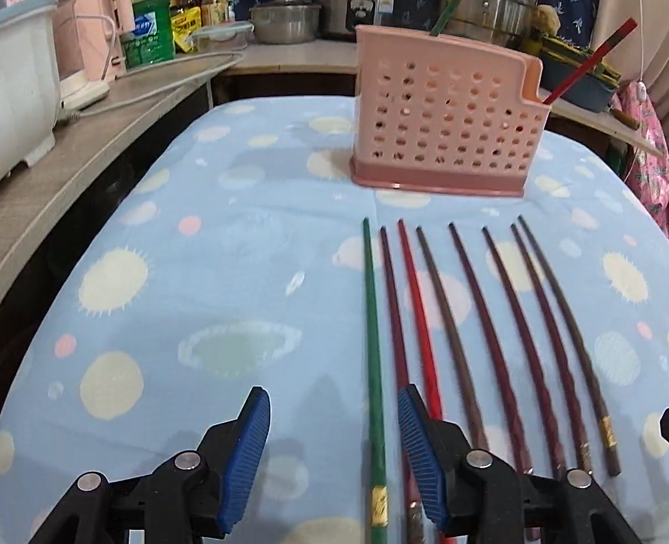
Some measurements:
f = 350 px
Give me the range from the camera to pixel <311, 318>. around 213 mm
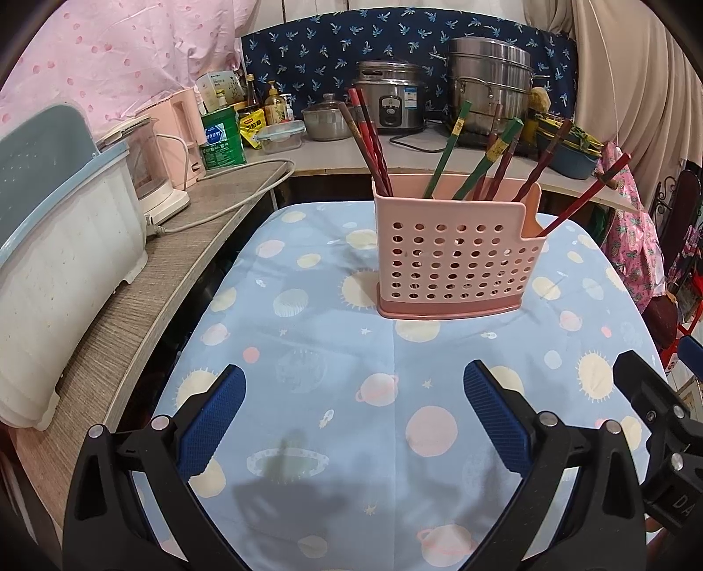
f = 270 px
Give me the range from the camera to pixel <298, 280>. around 365 mm
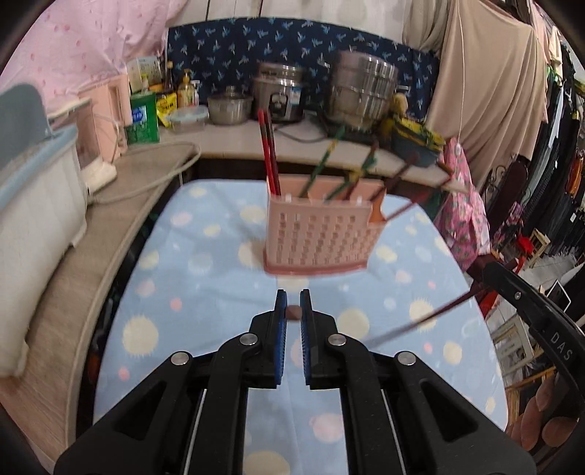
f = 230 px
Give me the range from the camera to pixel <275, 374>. around 63 mm
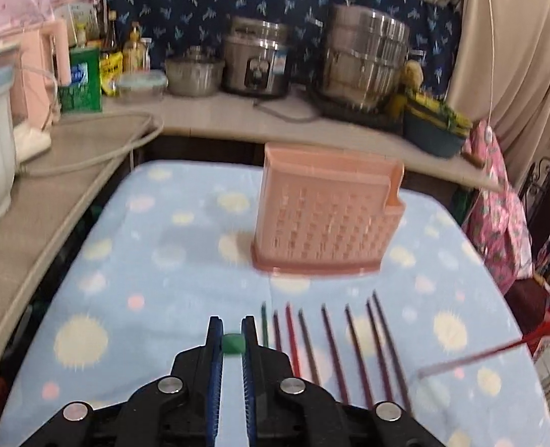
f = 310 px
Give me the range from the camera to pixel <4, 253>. around 247 mm
